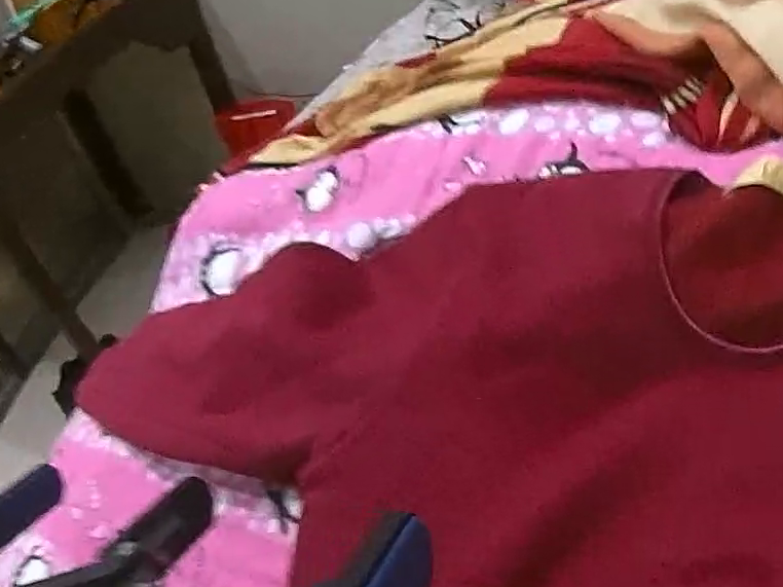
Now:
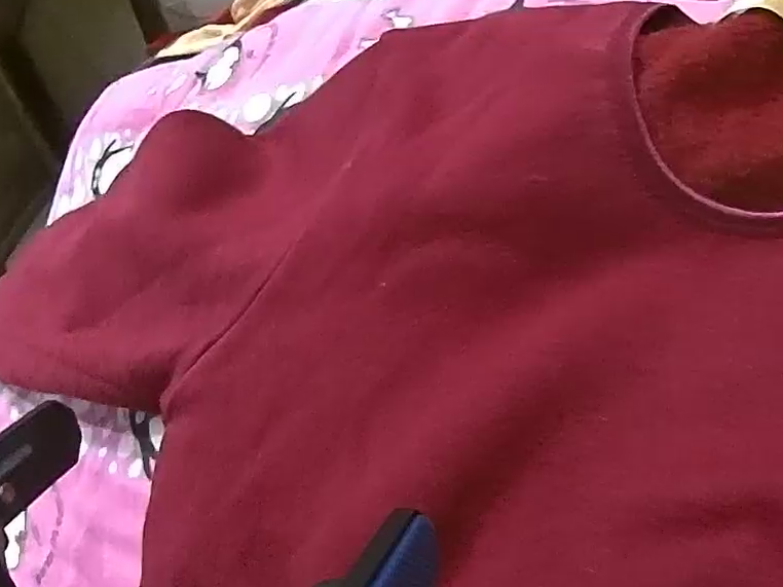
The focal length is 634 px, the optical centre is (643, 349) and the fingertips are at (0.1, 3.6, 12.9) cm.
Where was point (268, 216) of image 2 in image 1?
[382, 336]
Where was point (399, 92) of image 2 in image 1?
[482, 241]
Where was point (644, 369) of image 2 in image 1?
[671, 471]
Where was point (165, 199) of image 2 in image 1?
[293, 317]
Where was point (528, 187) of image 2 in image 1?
[586, 327]
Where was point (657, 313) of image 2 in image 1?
[680, 427]
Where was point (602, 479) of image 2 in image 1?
[637, 558]
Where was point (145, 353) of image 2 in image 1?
[284, 439]
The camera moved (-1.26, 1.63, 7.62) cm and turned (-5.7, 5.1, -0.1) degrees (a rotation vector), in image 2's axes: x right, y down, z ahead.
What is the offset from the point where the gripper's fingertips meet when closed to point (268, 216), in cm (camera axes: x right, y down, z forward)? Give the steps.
Same point in image 1: (382, 336)
Lens distortion: too large to triangulate
Depth ≈ 21.9 cm
Right of the camera ≈ -15.1 cm
Down from the camera ≈ -5.4 cm
From the fingertips = (right, down, depth) - fingertips = (-15.1, -5.4, 21.9) - (0.1, 3.6, 12.9) = (-15.2, -9.0, 9.0) cm
Would closing now pinch that exact spot? no
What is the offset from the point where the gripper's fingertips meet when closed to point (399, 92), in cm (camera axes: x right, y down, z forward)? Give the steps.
Same point in image 1: (482, 241)
Lens distortion: too large to triangulate
Depth ≈ 22.7 cm
Right of the camera ≈ -9.8 cm
Down from the camera ≈ -10.4 cm
From the fingertips = (right, down, depth) - fingertips = (-9.8, -10.4, 22.7) - (0.1, 3.6, 12.9) = (-9.9, -14.0, 9.8) cm
Would closing now pinch that exact spot? no
